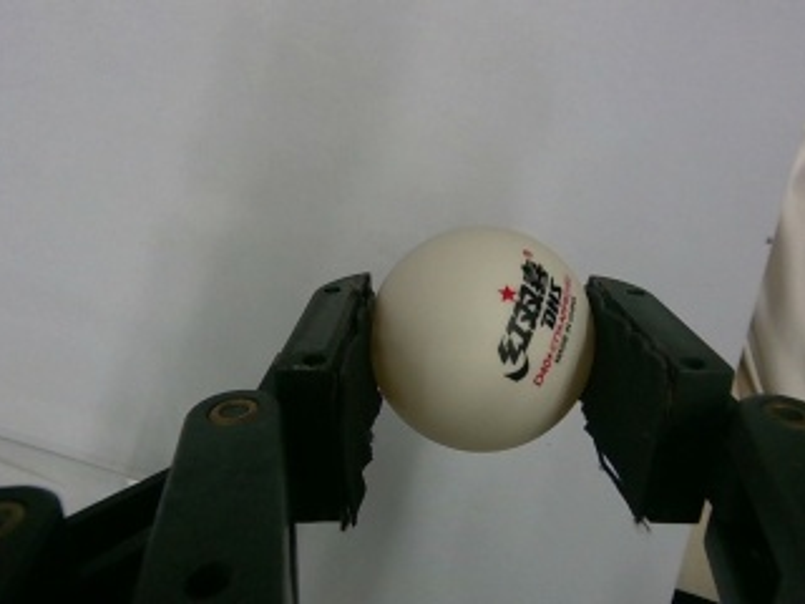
### Width of the white table tennis ball located at (481, 323) please. Report lengths in centimetres.
3.7

